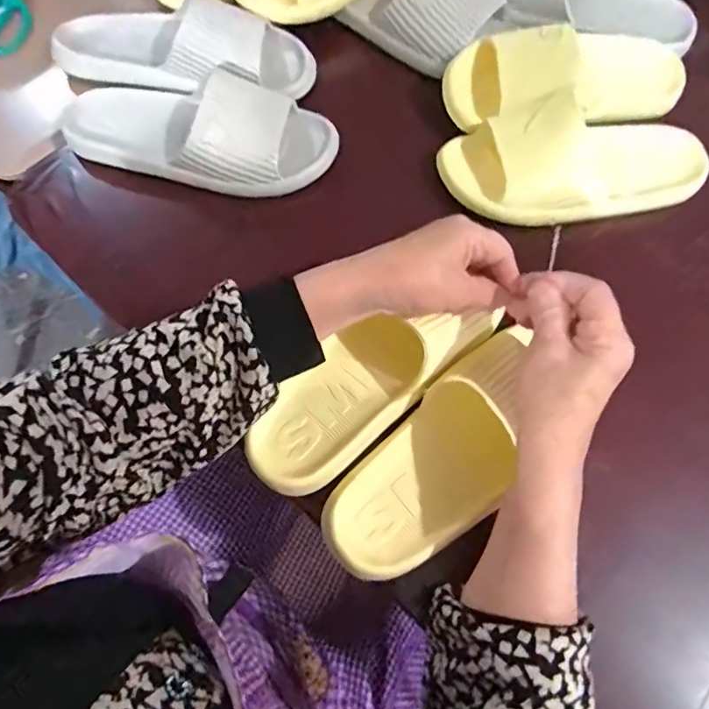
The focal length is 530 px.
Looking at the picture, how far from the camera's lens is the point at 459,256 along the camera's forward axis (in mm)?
354

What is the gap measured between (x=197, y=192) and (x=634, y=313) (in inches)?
17.29

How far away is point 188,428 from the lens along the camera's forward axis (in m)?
0.34

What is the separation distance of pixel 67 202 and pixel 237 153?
0.19m

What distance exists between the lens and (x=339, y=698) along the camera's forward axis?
50.8 centimetres

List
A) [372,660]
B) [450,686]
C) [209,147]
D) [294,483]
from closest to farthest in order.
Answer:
[450,686], [294,483], [209,147], [372,660]

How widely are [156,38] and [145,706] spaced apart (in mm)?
618

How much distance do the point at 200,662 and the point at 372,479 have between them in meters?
0.17

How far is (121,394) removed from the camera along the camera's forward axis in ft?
1.06

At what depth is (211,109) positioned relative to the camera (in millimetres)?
477

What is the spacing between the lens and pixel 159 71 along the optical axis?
54.4 cm

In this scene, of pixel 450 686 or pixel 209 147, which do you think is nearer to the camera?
pixel 450 686

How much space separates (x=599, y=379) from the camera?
324 millimetres

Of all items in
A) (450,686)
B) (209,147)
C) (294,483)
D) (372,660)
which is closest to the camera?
(450,686)

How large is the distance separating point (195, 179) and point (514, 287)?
0.32m

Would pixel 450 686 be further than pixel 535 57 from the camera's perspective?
No

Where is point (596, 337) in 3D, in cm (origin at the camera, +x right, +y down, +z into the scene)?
(14.9, -1.0, 32.7)

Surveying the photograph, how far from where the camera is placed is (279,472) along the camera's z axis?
400 millimetres

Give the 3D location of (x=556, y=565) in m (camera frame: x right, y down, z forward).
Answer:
(0.126, 0.132, 0.328)

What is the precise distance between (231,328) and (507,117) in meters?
0.36

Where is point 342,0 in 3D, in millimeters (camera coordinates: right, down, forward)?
(-13, -387, 586)

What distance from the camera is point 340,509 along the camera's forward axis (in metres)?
0.39

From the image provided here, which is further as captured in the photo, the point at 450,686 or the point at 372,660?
the point at 372,660
